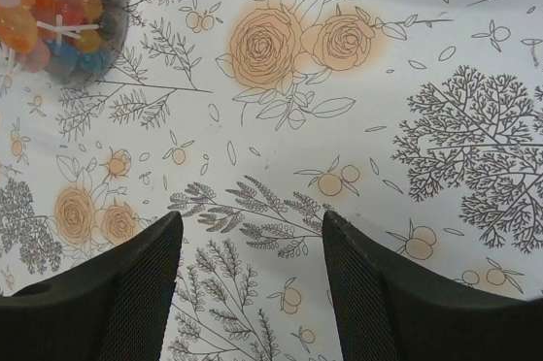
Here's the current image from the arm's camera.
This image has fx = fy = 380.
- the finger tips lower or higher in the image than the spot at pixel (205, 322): higher
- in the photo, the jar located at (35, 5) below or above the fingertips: above
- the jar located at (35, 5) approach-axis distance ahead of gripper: 10 centimetres
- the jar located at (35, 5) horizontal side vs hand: left
